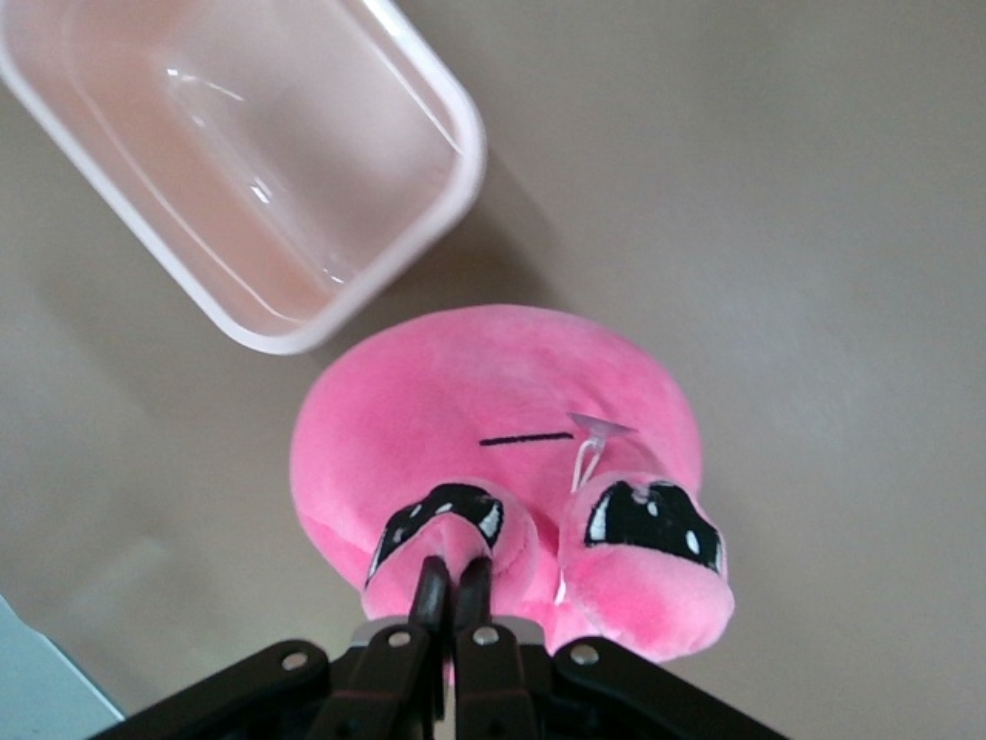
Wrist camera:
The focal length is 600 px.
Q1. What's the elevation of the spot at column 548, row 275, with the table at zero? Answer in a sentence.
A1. Its height is 0.0 inches.

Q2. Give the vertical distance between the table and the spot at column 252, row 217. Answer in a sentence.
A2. It's 0.8 inches up.

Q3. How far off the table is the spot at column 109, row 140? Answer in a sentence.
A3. Its height is 4.4 inches.

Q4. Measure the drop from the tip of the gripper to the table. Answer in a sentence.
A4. The drop is 15.1 inches.

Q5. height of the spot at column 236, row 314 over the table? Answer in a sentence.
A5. Its height is 5.4 inches.

